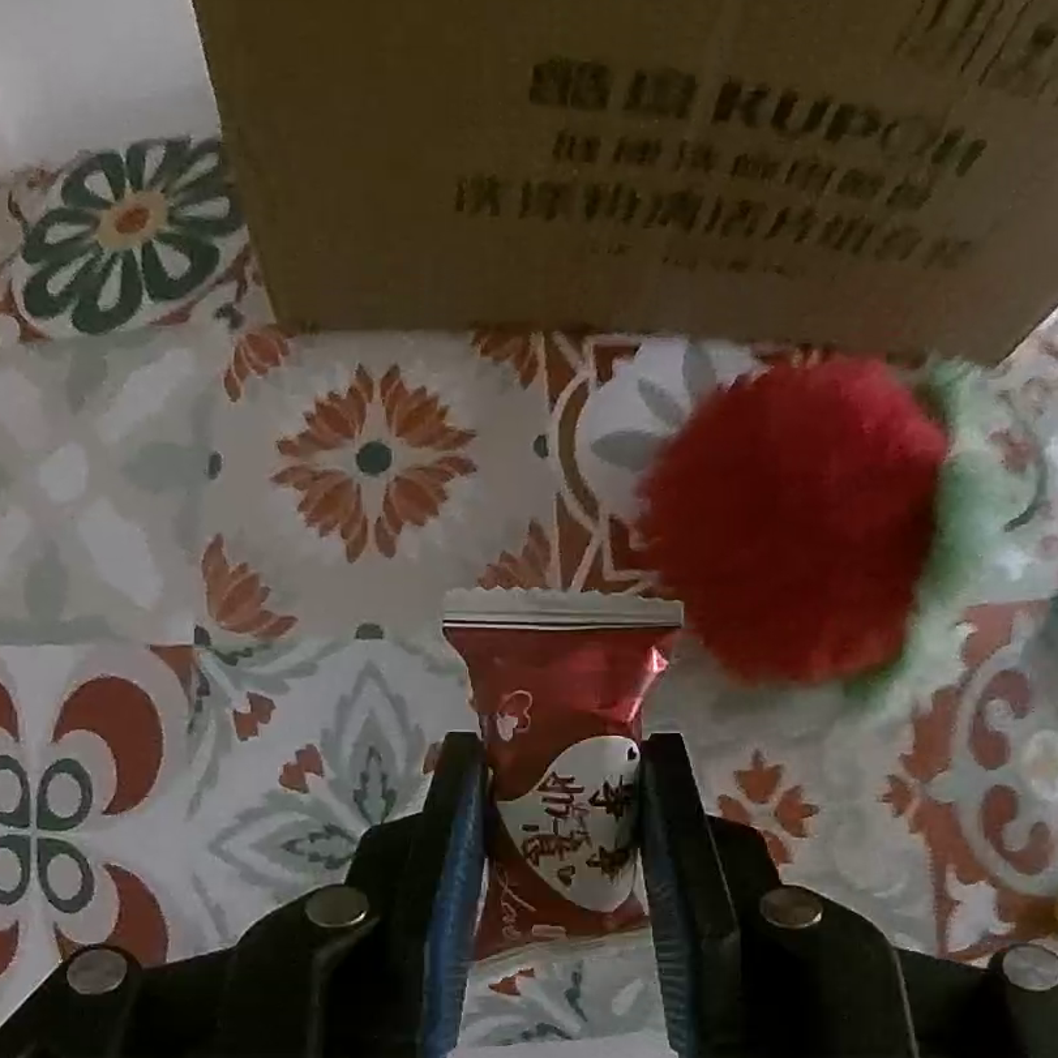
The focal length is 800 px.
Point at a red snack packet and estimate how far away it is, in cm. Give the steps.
Location: (559, 667)
Edge pixels: (559, 592), (593, 938)
Size in the image = √((593 − 559)² + (938 − 592)²) = 348 px
Actual size ≈ 5.3 cm
Depth = focal length × actual size ÷ size in the image = 800 × 5.3 ÷ 348 = 12.2 cm
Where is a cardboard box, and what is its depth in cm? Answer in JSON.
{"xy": [581, 18], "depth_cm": 12.5}
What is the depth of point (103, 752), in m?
0.175
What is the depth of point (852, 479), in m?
0.151
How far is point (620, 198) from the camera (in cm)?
17.3
